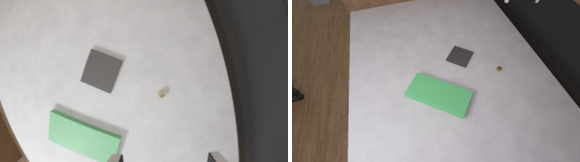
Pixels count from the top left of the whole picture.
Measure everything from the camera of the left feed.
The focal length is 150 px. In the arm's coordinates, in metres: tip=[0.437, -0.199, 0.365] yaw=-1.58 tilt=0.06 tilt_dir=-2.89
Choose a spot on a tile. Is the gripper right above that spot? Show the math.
Tile: at (101, 70)
Going straight down, the gripper lands at: (155, 90)
Error right in the picture ≈ -0.143 m
Error up in the picture ≈ 0.057 m
Picture right, in the arm's axes = (cos(yaw), sin(yaw)) = (cos(-1.58), sin(-1.58)) = (-0.009, -1.000)
Picture up, in the arm's axes = (-sin(yaw), cos(yaw)) = (1.000, -0.009)
Move = error right · picture right + error up · picture up = -0.143 · (-0.009, -1.000) + 0.057 · (1.000, -0.009) = (0.058, 0.142) m
New position = tip + move = (0.437, -0.199) + (0.058, 0.142) = (0.495, -0.057) m
Length of the move = √(0.058² + 0.142²) = 0.153 m
Lined up (within 0.02 m)? 0.153 ≥ 0.02, so no
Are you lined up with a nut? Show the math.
Nut: at (164, 94)
Going straight down, the gripper lands at: (155, 90)
Error right in the picture ≈ 0.022 m
Error up in the picture ≈ -0.008 m
Picture right, in the arm's axes = (cos(yaw), sin(yaw)) = (cos(-1.58), sin(-1.58)) = (-0.009, -1.000)
Picture up, in the arm's axes = (-sin(yaw), cos(yaw)) = (1.000, -0.009)
Move = error right · picture right + error up · picture up = 0.022 · (-0.009, -1.000) + (-0.008) · (1.000, -0.009) = (-0.008, -0.022) m
New position = tip + move = (0.437, -0.199) + (-0.008, -0.022) = (0.429, -0.221) m
Length of the move = √((-0.008)² + (-0.022)²) = 0.023 m
Lined up (within 0.02 m)? 0.023 ≥ 0.02, so no
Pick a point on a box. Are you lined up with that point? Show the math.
Box: at (82, 137)
Going straight down, the gripper lands at: (155, 90)
Error right in the picture ≈ -0.216 m
Error up in the picture ≈ -0.131 m
Picture right, in the arm's axes = (cos(yaw), sin(yaw)) = (cos(-1.58), sin(-1.58)) = (-0.009, -1.000)
Picture up, in the arm's axes = (-sin(yaw), cos(yaw)) = (1.000, -0.009)
Move = error right · picture right + error up · picture up = -0.216 · (-0.009, -1.000) + (-0.131) · (1.000, -0.009) = (-0.129, 0.217) m
New position = tip + move = (0.437, -0.199) + (-0.129, 0.217) = (0.308, 0.018) m
Length of the move = √((-0.129)² + 0.217²) = 0.252 m
Lined up (within 0.02 m)? 0.252 ≥ 0.02, so no
